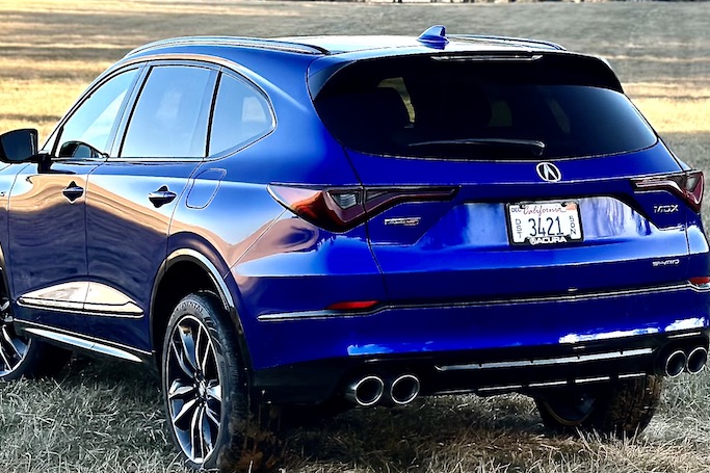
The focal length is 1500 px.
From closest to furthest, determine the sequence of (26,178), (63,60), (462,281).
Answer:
1. (462,281)
2. (26,178)
3. (63,60)

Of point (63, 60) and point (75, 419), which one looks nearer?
point (75, 419)

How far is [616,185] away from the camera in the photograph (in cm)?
566

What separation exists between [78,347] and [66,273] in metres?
0.35

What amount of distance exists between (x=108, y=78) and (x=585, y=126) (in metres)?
2.54

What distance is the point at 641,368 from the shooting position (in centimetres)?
574

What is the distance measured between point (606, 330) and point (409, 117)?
3.55 feet

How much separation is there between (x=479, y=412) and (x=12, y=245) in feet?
8.12

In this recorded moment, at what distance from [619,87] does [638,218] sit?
27.0 inches

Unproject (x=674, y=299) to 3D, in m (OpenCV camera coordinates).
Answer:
(1.23, 0.24, 5.76)

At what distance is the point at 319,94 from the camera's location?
554cm

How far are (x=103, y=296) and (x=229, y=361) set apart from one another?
1329 mm

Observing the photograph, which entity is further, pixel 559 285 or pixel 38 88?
pixel 38 88

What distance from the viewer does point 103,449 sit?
631 cm

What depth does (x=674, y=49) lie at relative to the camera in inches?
1932

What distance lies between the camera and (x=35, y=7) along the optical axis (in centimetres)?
6409

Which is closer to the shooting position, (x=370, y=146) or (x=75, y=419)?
(x=370, y=146)

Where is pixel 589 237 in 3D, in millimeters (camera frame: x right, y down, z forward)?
(874, 3, 5574)

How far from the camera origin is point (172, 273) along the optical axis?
19.8 feet

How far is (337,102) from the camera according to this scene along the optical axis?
5.53 meters

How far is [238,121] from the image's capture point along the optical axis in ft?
19.4

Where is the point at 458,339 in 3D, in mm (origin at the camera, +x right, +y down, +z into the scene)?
(369, 364, 5346)

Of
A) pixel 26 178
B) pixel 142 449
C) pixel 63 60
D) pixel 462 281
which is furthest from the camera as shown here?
pixel 63 60
